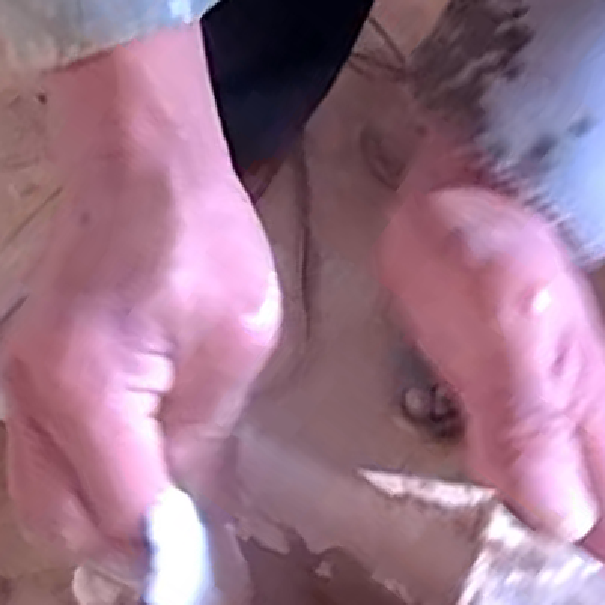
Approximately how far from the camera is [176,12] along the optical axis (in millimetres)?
301

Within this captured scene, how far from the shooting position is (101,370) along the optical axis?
0.262 meters

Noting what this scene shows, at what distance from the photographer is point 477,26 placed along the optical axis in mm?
310

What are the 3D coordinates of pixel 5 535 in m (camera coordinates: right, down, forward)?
(-0.124, 0.097, 0.397)

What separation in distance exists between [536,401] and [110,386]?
0.111m

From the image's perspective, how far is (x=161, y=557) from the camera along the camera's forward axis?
0.881 feet

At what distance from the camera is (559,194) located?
0.298 metres

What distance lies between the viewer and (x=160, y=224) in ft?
0.907

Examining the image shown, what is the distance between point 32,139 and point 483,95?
3.294ft

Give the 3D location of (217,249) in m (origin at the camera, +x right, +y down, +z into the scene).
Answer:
(-0.025, -0.015, 0.284)

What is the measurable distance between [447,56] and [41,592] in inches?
10.05

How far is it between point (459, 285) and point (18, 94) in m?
1.048

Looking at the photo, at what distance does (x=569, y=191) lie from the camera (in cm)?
29.8

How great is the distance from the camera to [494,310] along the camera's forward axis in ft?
0.873

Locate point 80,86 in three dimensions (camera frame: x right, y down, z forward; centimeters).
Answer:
(-27.7, -26.7, 123.9)

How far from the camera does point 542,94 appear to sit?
293 millimetres
